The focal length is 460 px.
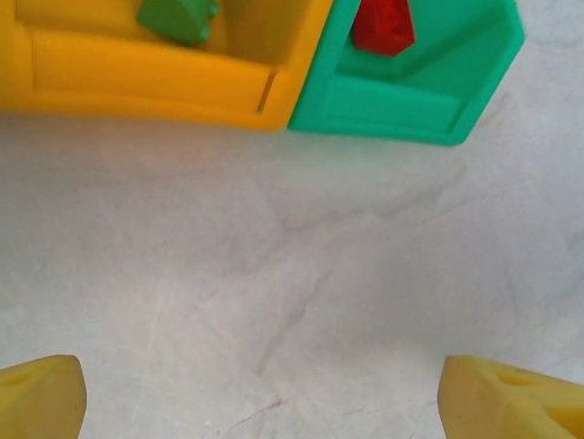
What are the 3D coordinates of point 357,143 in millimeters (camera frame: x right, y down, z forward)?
(38, -44, 271)

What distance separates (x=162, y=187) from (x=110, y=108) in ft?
0.154

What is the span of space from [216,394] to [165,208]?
83 mm

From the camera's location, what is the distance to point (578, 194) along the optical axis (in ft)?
1.277

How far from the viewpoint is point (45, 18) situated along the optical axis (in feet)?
0.610

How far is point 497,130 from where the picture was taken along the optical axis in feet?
1.149

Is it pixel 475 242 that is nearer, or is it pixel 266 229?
pixel 266 229

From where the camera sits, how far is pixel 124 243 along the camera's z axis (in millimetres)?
189

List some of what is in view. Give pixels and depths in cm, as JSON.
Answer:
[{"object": "green bin", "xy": [394, 107], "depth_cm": 23.3}, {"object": "yellow bin", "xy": [124, 72], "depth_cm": 16.1}, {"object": "red brick", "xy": [382, 13], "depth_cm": 27.0}, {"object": "green brick", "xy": [177, 5], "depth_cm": 19.5}]

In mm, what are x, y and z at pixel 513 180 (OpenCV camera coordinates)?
(160, -29, 345)

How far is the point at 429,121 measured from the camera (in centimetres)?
25.2

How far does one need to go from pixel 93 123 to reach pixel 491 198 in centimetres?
26.2

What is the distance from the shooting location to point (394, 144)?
0.946 ft

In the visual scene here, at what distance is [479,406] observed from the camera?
8.2 centimetres

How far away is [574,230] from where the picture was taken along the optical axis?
37.2 centimetres

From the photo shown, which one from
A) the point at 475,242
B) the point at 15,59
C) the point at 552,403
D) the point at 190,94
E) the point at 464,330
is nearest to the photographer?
the point at 552,403

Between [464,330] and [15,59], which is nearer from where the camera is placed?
[15,59]

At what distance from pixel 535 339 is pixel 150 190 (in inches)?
10.54
